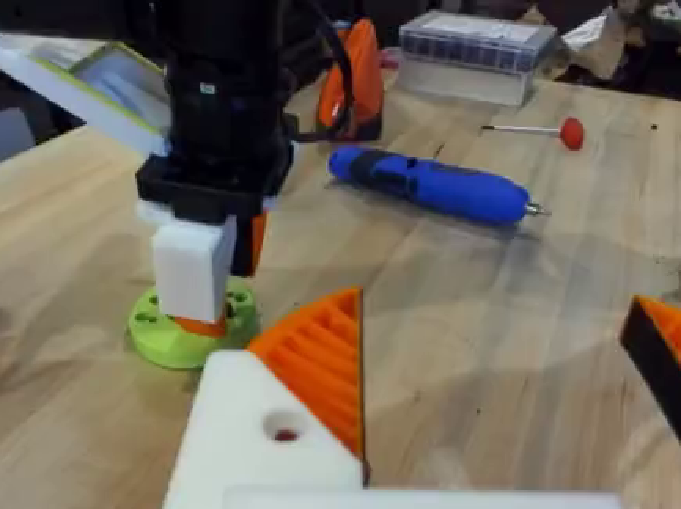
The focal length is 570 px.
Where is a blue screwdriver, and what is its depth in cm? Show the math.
Pixel: (477, 195)
Opposite edges: (329, 159), (547, 213)
Apparent size = √((547 − 329)² + (213 − 159)²) = 225 px
Actual size ≈ 22.7 cm
Depth = focal length × actual size ÷ apparent size = 570 × 22.7 ÷ 225 = 57.5 cm
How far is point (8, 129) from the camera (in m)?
1.367
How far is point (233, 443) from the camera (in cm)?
12.6
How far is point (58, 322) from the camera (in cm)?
42.3
